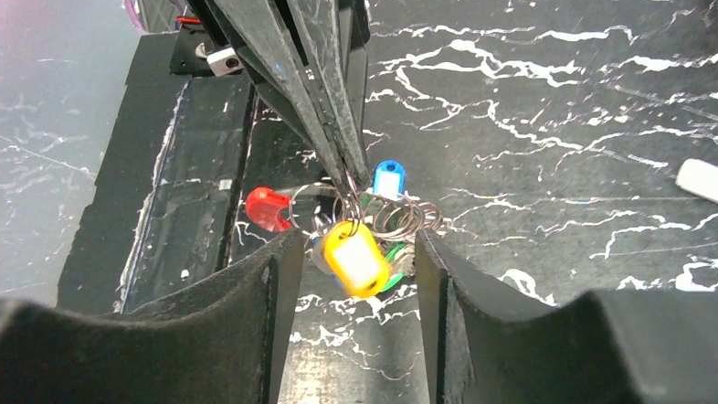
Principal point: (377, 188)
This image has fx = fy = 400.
**Question:** how far away is the yellow-headed key from the gripper's fingertips in x, y and z? use inches and camera axes x forward, y right, z up, measuring from the fingertips.
**Answer:** (0.1, -0.1, -0.3)

